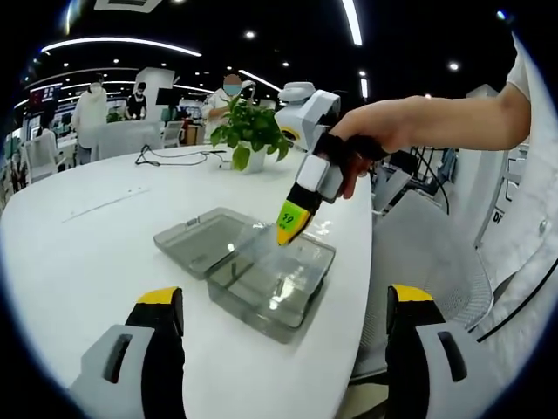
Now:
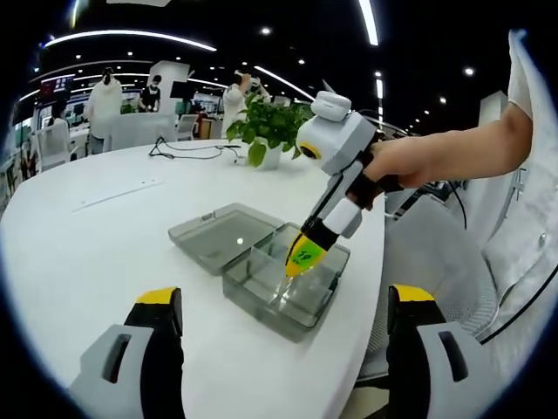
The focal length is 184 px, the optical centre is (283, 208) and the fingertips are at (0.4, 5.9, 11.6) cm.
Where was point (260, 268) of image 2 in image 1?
[244, 270]
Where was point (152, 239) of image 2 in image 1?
[138, 246]
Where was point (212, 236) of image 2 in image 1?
[197, 241]
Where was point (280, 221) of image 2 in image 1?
[263, 223]
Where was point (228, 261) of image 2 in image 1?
[212, 265]
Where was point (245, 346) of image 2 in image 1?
[233, 349]
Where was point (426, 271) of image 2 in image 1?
[417, 265]
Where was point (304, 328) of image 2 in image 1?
[290, 329]
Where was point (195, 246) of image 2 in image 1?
[181, 252]
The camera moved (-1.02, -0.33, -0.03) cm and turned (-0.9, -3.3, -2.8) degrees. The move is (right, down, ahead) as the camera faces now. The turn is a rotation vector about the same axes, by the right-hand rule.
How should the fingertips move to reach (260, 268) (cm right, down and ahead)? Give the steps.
Match in image 1: (244, 270)
Lens distortion: small
Without the rotation = (244, 270) rotated by (0.9, 3.3, 2.8) degrees = (252, 264)
Disparity in x = 252 - 260 = -8 px, too small to triangulate
Estimated depth ≈ 23.8 cm
Right of the camera ≈ -3.1 cm
Down from the camera ≈ 8.1 cm
Offset = (right, down, depth) - fingertips = (-3.1, 8.1, 23.8) - (0.4, 5.9, 11.6) = (-3.5, 2.2, 12.2) cm
Between the fingers? no
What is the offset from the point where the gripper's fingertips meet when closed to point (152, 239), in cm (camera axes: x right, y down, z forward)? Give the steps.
Match in image 1: (138, 246)
Lens distortion: too large to triangulate
Estimated depth ≈ 24.2 cm
Right of the camera ≈ -21.4 cm
Down from the camera ≈ 5.1 cm
Offset = (right, down, depth) - fingertips = (-21.4, 5.1, 24.2) - (0.4, 5.9, 11.6) = (-21.8, -0.8, 12.6) cm
Between the fingers? no
